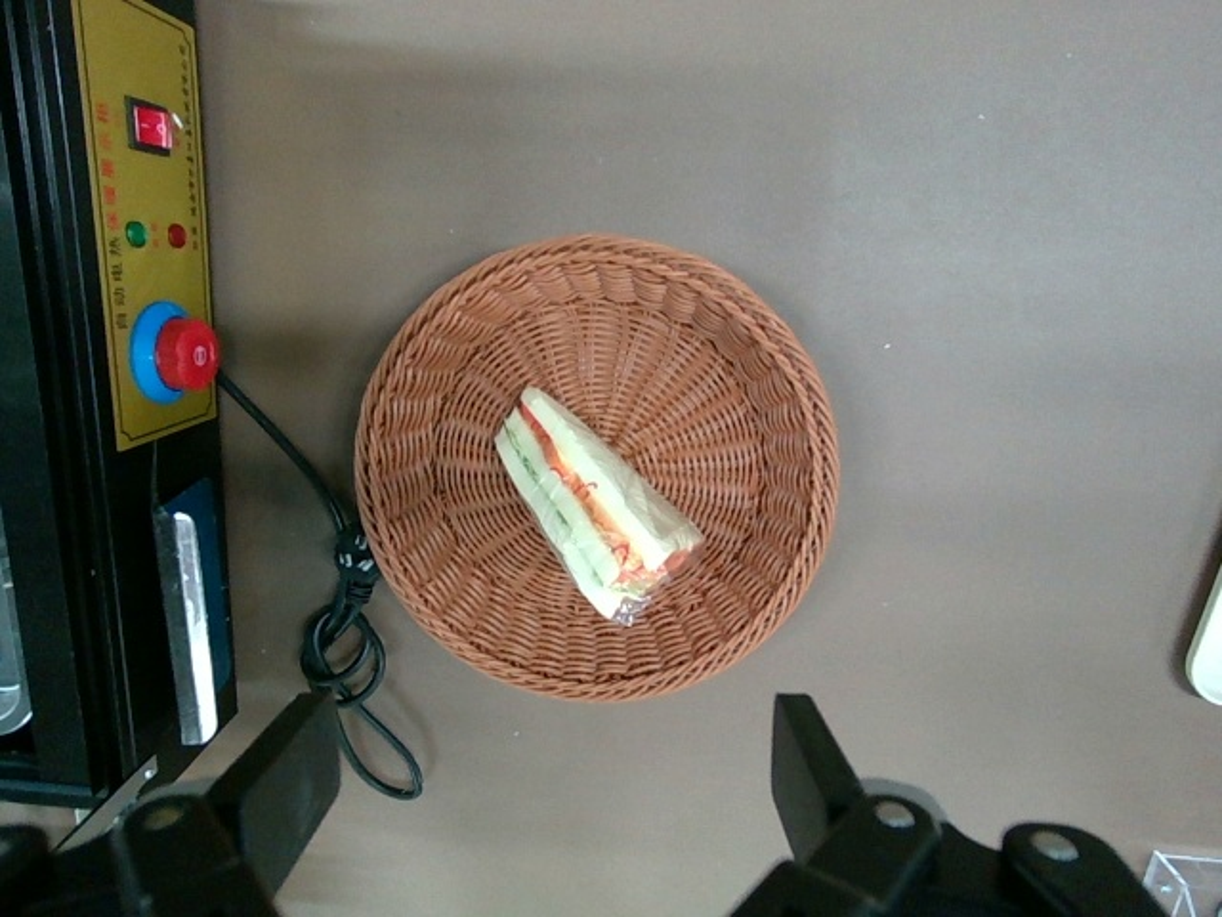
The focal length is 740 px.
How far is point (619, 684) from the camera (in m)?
0.484
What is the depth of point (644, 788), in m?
0.572
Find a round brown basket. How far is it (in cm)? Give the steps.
Position in the image: (753, 363)
Edge pixels: (356, 469), (839, 469)
Span in pixels = 839 − 356 = 483 px
Physical span ≈ 29.2 cm
Distance from the camera = focal length × physical span ÷ span in pixels = 740 × 29.2 ÷ 483 = 44.7 cm
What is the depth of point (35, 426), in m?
0.361
